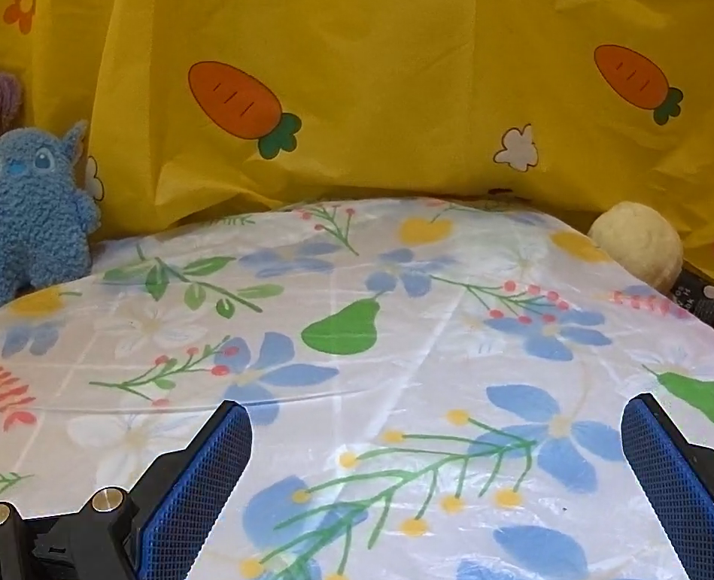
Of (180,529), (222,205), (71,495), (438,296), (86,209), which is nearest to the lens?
(180,529)

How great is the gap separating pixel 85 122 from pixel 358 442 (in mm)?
486

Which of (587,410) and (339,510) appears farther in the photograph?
(587,410)

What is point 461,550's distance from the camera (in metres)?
0.19

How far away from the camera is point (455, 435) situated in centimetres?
25.5

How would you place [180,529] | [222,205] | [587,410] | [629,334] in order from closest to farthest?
[180,529], [587,410], [629,334], [222,205]

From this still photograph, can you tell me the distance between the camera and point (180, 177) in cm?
50.4

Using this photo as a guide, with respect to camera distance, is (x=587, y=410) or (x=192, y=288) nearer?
(x=587, y=410)

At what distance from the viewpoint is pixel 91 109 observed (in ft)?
1.54

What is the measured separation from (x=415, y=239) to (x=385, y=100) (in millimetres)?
165

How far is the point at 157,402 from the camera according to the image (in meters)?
0.29

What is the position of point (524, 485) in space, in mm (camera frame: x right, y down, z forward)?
(86, 105, 216)

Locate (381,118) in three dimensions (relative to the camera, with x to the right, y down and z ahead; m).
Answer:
(0.024, -0.200, 0.510)

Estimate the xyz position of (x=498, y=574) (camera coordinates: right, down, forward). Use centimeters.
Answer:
(5.8, 12.9, 17.0)

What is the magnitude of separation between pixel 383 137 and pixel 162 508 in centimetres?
50.8

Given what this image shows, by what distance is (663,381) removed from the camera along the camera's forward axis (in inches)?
10.94

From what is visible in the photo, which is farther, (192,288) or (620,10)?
(620,10)

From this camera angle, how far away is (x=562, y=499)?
204 millimetres

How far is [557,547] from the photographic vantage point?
178 mm

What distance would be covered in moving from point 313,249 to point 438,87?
229 mm

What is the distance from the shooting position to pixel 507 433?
253 mm

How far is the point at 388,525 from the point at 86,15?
0.60 metres

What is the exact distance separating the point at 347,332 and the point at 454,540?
0.20 metres
